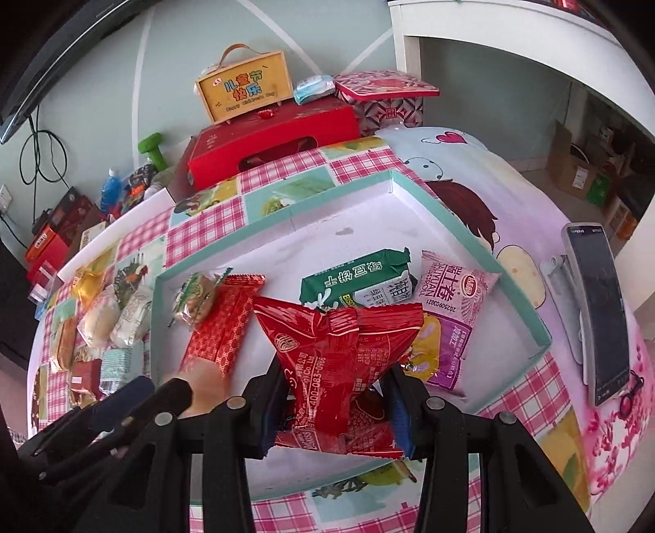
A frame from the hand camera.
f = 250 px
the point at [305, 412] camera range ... 8.3 cm
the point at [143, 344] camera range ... 21.0 cm
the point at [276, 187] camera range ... 30.2 cm
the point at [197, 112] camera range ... 46.7 cm
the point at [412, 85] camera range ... 38.7 cm
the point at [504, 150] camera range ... 80.9 cm
